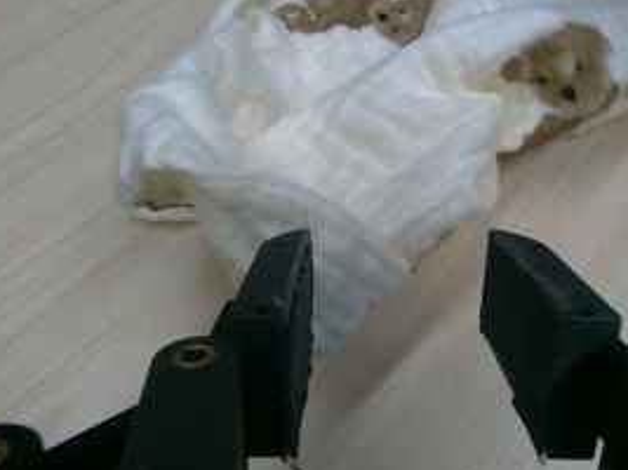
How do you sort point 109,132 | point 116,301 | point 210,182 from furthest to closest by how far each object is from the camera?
point 109,132, point 116,301, point 210,182

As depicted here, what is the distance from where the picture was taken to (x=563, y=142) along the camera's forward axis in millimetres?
189

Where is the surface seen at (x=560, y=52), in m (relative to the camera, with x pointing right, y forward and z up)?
(0.079, 0.157, 0.058)

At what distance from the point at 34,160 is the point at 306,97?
10.9 centimetres

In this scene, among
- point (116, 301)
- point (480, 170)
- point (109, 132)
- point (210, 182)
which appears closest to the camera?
point (210, 182)

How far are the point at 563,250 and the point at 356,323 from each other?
80 millimetres

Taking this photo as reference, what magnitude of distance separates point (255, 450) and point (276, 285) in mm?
25

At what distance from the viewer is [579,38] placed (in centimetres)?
15.6

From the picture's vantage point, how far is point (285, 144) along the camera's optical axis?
17.0 cm

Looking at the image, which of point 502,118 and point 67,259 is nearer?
point 502,118

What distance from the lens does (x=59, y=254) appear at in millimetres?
186

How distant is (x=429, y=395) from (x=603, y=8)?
14.1 centimetres

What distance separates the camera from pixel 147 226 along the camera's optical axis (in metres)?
0.188

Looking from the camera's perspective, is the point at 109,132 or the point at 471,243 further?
the point at 109,132

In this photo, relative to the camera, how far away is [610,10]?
16.5 cm

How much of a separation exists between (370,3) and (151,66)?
0.103m

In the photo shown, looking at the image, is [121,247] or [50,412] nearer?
[50,412]

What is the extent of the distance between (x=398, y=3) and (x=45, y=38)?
16.2 centimetres

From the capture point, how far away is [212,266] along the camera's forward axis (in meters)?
0.178

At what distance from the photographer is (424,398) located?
0.492 feet

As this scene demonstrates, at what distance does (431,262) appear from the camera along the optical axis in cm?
17.1

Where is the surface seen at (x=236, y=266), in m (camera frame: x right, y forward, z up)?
(-0.022, 0.149, -0.009)

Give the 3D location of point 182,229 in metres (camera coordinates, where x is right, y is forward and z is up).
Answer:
(-0.046, 0.187, 0.002)
